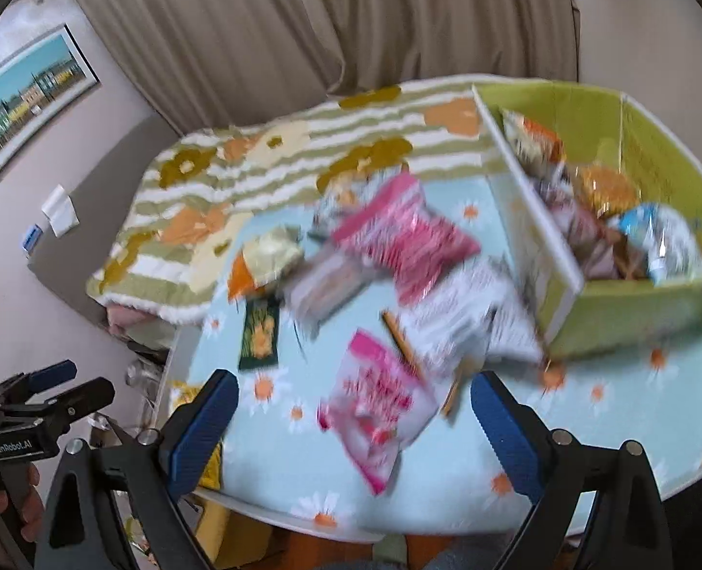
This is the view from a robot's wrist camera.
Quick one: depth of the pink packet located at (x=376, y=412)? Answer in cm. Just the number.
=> 21.0
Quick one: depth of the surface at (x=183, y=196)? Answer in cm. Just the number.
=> 96.4
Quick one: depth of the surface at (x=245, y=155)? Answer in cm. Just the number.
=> 110.5
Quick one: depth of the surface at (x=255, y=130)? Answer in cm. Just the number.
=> 130.5
